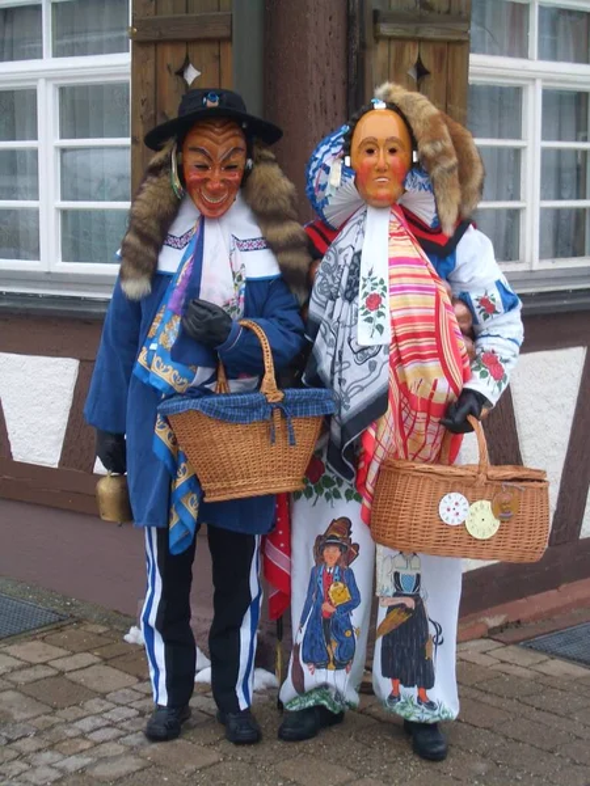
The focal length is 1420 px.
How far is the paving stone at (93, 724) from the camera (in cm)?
448.2
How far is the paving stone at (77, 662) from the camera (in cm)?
507.8
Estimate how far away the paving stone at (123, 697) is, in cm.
472.7
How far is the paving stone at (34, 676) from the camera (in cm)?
494.5
